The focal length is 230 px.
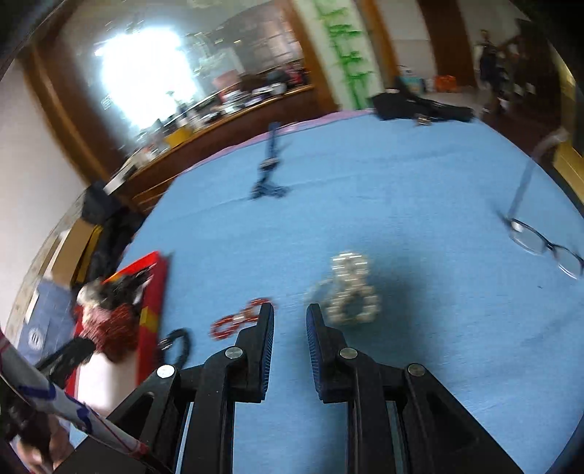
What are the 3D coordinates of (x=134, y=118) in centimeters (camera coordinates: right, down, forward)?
(-82.7, -71.8, 83.3)

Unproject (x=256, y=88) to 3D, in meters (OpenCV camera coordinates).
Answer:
(-0.111, -0.571, 0.625)

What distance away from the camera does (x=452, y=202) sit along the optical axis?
0.213m

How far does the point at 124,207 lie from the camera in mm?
1087

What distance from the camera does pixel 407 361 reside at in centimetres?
13.9

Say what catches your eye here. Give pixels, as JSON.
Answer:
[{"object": "white sleeve", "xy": [73, 412]}]

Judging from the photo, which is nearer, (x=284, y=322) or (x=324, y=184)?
(x=284, y=322)

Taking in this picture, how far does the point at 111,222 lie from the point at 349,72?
53.59 inches

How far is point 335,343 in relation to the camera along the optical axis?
0.286 ft

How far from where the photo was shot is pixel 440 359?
127mm

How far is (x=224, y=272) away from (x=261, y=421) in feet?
0.603

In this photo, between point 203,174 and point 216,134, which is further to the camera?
point 216,134

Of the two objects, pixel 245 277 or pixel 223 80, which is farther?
pixel 223 80

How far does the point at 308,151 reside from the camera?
0.418 meters

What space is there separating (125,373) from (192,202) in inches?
14.62

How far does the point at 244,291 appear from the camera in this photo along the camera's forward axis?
0.810ft

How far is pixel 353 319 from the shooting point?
0.577ft

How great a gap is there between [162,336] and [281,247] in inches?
7.68
